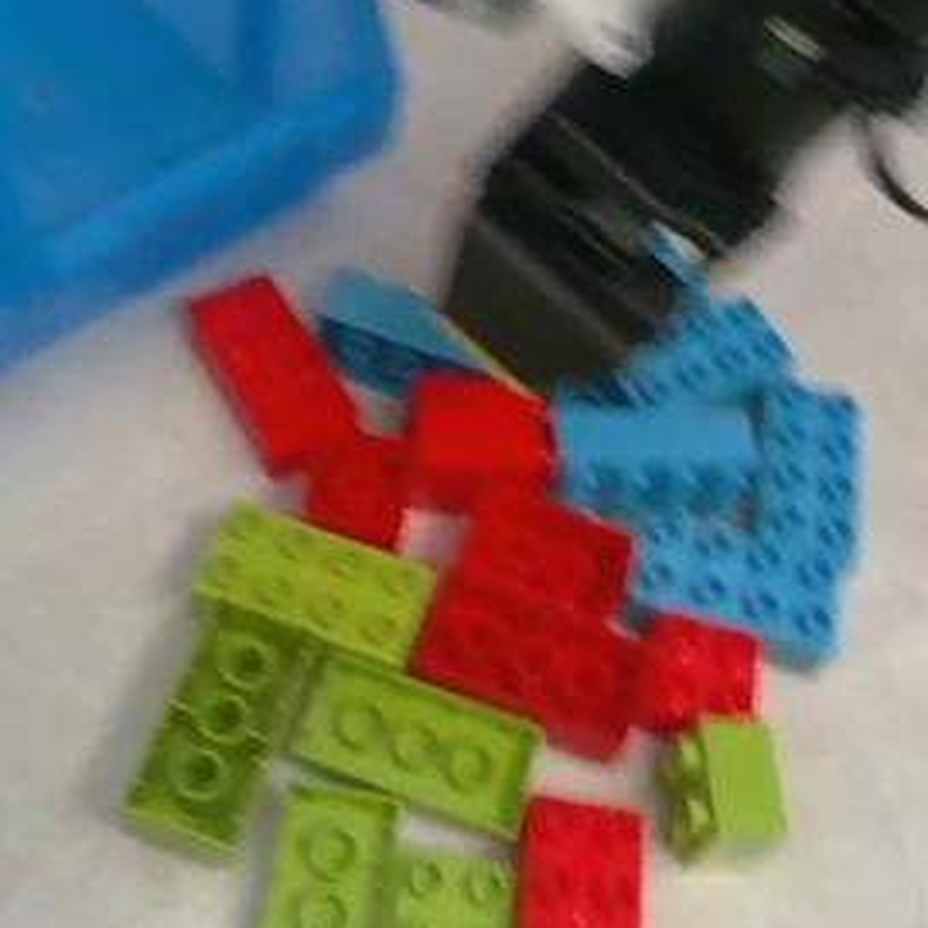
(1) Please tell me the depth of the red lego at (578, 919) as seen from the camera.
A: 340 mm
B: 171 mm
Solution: A
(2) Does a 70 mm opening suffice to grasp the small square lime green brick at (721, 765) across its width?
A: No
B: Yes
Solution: B
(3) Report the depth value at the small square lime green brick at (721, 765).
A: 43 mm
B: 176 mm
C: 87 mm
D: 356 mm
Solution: D
